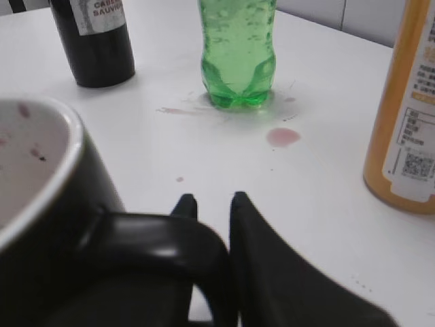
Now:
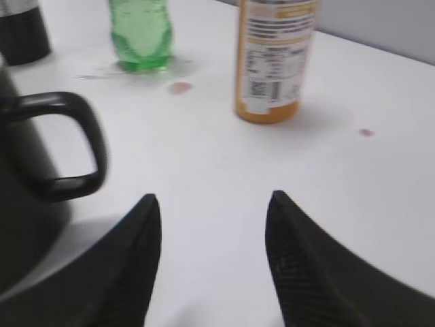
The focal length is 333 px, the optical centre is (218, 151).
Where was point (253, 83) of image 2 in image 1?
[410, 157]
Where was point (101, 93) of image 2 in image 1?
[186, 134]
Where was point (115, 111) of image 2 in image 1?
[203, 162]
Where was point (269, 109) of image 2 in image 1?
[430, 196]
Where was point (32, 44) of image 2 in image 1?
[116, 67]
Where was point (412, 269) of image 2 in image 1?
out of view
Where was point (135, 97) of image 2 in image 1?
[227, 144]
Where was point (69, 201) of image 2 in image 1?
hidden
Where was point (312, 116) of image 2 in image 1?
out of view
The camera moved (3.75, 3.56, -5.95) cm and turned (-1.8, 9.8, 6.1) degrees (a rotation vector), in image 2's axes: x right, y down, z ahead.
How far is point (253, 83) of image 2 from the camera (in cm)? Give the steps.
In image 1: (410, 157)
Lens distortion: small
Corrected for the turn = (410, 157) rotated by (1.8, -9.8, -6.1) degrees = (340, 130)
Disparity in x = 340 - 253 = 87 px
Pixels from centre = 340 - 218 = 122 px
Depth = (focal length * move right - pixels from centre * move ahead) / disparity = (333 * 3.75 - 122 * (-5.95)) / 87 = (1248.75 - (-725.9)) / 87 = 1974.65 / 87 = 22.7 cm
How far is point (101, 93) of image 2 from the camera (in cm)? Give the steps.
In image 1: (186, 134)
Lens distortion: small
Corrected for the turn = (186, 134) rotated by (1.8, -9.8, -6.1) degrees = (125, 129)
Disparity in y = 129 - 93 = 36 px
Pixels from centre = 129 - 151 = -22 px
Depth = (focal length * move down - pixels from centre * move ahead) / disparity = (333 * 3.56 - (-22) * (-5.95)) / 36 = (1185.48 - 130.9) / 36 = 1054.58 / 36 = 29.3 cm
